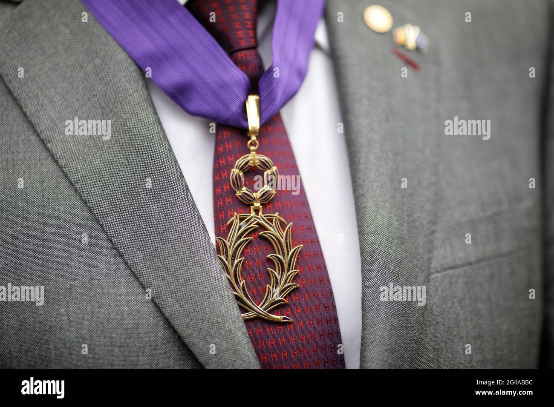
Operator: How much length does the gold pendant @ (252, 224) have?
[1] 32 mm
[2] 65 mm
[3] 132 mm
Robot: 3
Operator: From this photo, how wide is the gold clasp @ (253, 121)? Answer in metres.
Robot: 0.007 m.
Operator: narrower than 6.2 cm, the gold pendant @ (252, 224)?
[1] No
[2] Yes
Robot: 2
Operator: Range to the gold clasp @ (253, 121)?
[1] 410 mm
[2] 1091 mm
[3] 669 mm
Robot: 1
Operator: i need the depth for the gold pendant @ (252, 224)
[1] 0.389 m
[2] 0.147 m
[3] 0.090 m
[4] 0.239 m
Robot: 1
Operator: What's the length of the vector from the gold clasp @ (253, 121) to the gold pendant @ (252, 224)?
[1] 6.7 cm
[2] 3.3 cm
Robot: 1
